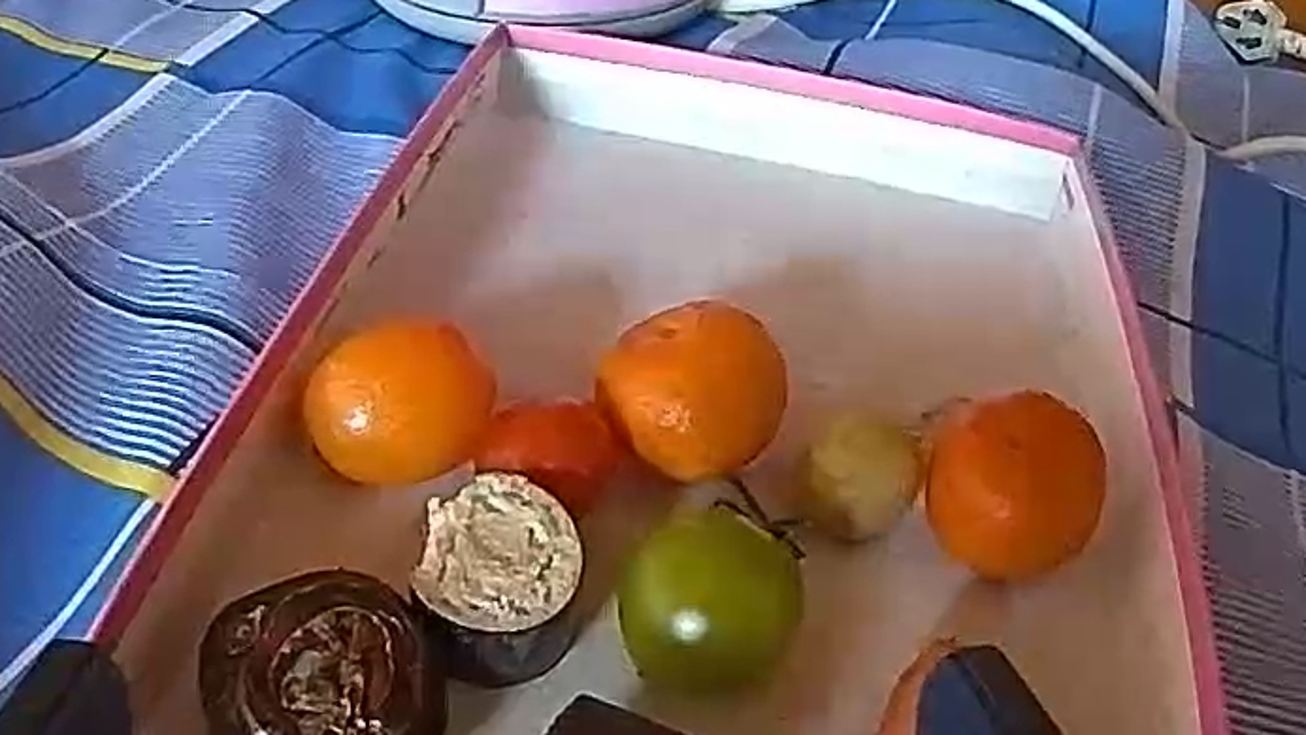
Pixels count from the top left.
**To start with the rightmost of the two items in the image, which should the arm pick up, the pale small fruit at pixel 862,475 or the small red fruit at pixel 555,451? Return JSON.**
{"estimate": "the pale small fruit"}

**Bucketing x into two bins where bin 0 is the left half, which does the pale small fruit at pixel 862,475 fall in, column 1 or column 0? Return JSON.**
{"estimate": "column 1"}

